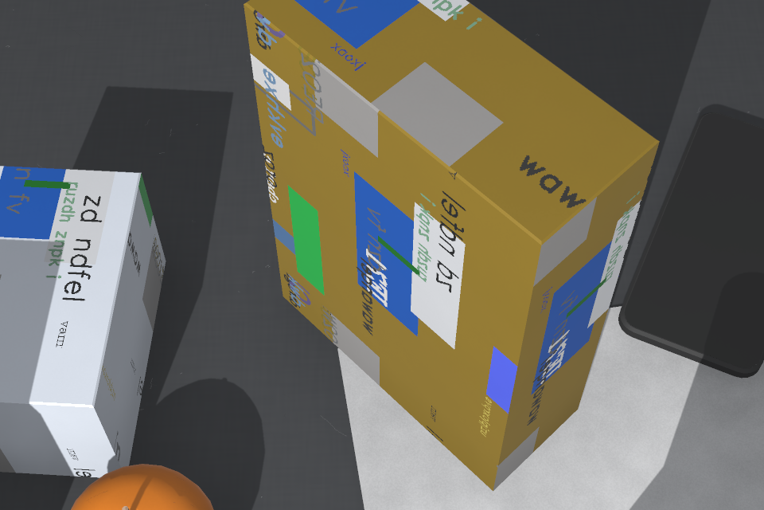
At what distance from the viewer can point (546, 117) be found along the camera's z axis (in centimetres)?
42.9

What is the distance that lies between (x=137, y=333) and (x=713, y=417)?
27.7 centimetres

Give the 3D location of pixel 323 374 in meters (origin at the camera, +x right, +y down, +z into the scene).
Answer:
(-0.029, 0.059, 0.617)

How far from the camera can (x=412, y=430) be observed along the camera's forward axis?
0.599 m

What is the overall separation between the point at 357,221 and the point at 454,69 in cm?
8.9

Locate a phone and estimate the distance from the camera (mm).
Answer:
(707,254), 641 mm

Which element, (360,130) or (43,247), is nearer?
(360,130)

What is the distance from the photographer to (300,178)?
0.521 meters

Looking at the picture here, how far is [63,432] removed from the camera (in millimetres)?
545

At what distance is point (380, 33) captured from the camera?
0.450 meters

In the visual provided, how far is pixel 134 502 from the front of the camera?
0.517 metres

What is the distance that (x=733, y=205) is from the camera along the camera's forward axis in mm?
657

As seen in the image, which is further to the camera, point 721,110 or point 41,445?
point 721,110

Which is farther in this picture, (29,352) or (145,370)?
(145,370)

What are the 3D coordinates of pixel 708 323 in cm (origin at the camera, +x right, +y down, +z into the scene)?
(16.1, 3.4, 62.0)

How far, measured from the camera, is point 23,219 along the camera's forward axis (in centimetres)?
57.0

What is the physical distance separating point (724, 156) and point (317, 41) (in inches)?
12.10

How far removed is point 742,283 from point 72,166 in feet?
1.175
